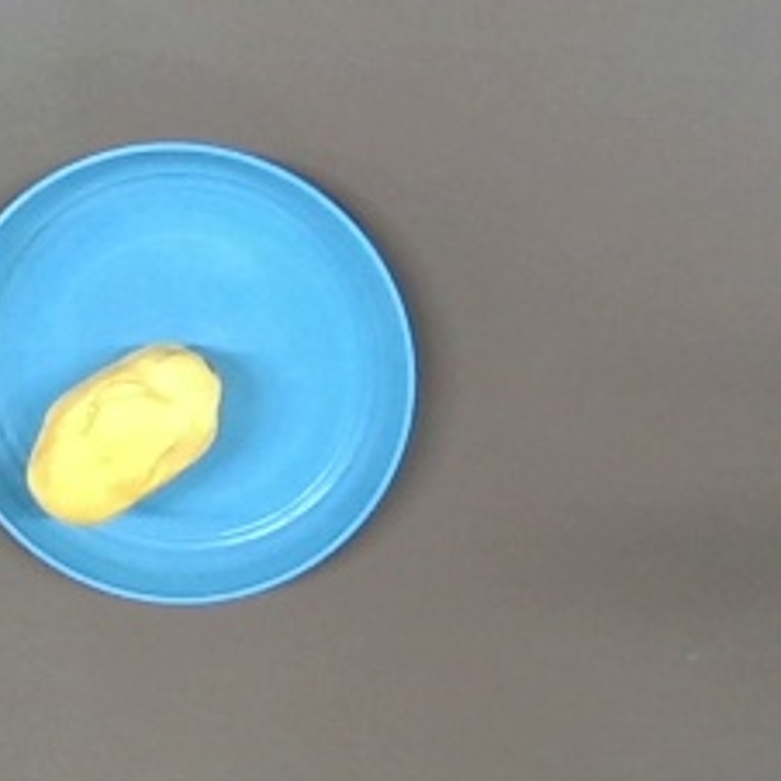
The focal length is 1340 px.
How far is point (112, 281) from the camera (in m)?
0.571
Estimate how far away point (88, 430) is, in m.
0.532
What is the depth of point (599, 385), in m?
0.584
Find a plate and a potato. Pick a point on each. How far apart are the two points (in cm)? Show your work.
Plate: at (167, 240), depth ≈ 56.8 cm
Potato: at (129, 430), depth ≈ 53.2 cm
Difference across the image ≈ 7.9 cm
Depth difference = 56.8 - 53.2 = 3.6 cm
Total distance = √(difference across the image² + depth difference²) = √(7.9² + 3.6²) = 8.7 cm
